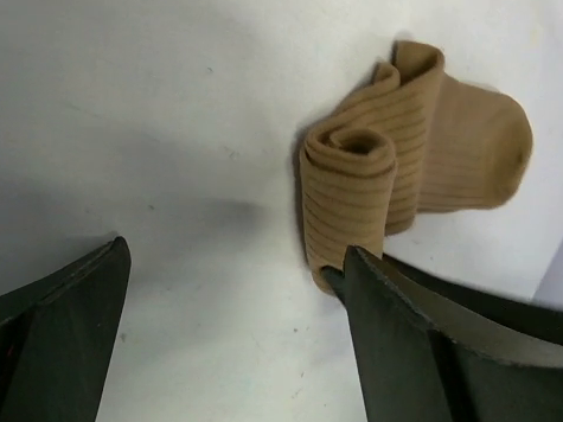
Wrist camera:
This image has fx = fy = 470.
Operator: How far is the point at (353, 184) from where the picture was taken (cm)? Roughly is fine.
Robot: 18
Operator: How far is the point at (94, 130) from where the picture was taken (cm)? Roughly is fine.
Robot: 13
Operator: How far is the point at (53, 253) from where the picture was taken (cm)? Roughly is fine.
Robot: 13
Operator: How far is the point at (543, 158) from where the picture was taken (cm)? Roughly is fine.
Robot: 45
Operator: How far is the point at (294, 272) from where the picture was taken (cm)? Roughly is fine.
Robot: 23
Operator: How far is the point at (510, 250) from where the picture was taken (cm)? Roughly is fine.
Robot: 50
